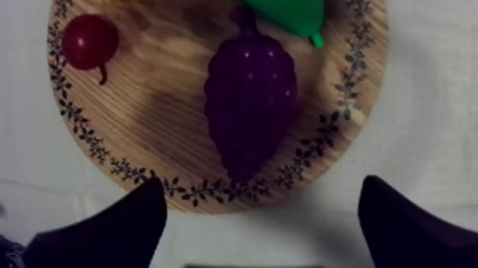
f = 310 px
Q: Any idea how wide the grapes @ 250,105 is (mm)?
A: 62 millimetres
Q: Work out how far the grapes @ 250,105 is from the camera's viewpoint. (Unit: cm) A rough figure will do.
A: 20 centimetres
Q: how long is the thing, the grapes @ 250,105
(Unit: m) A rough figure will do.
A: 0.12 metres
